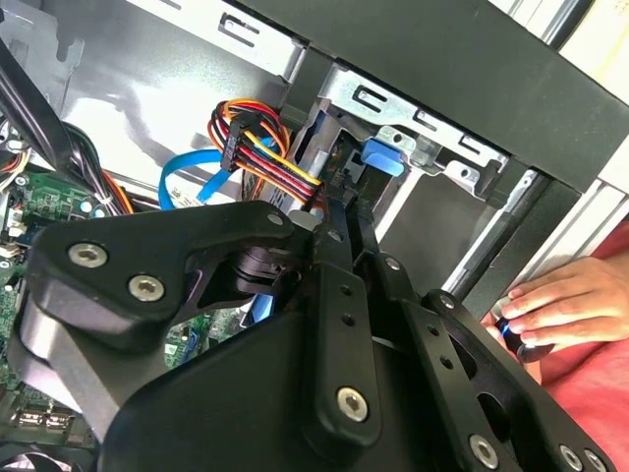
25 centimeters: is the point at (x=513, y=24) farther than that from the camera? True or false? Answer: False.
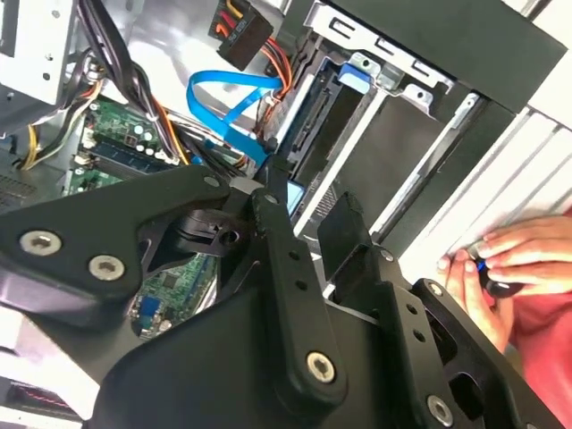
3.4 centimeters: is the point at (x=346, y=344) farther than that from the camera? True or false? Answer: True.
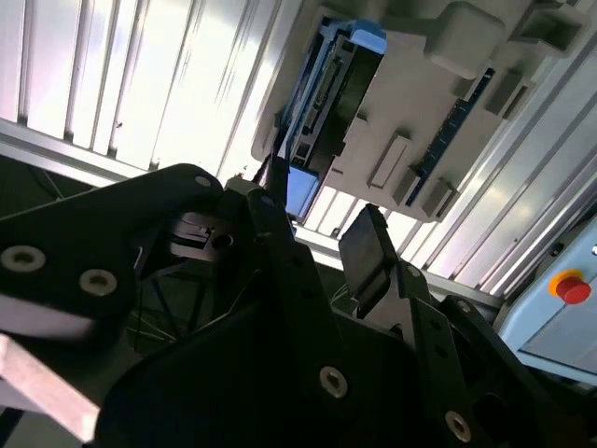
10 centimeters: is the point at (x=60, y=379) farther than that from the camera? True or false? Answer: False.
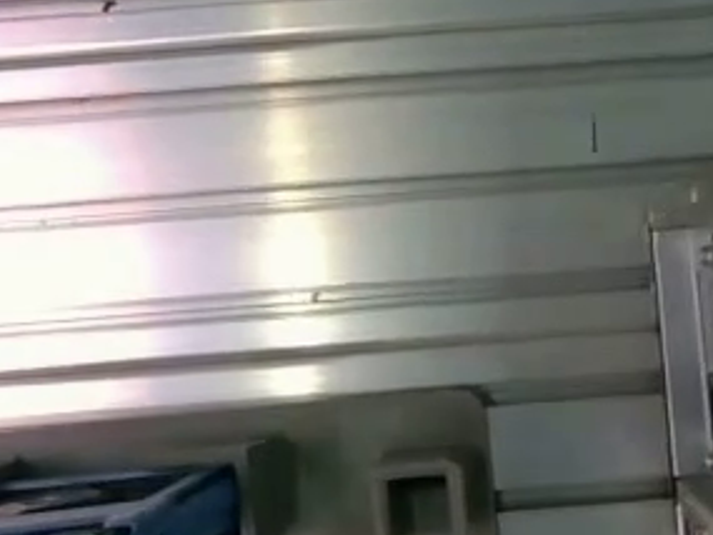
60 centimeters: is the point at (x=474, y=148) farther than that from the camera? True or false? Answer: False.
